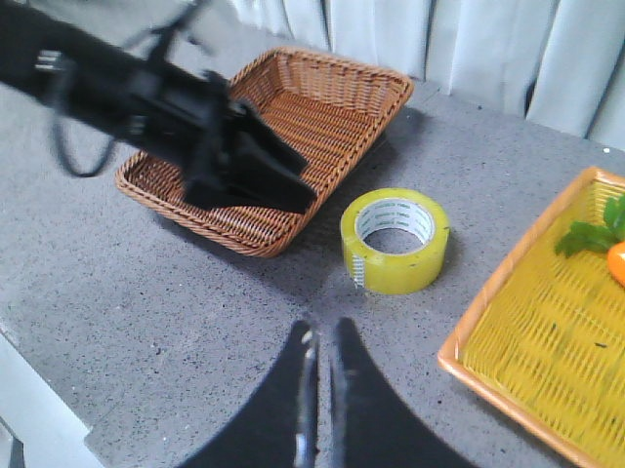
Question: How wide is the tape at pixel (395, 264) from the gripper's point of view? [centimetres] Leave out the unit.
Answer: 10.7

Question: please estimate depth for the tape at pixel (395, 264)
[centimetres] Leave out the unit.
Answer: 46.6

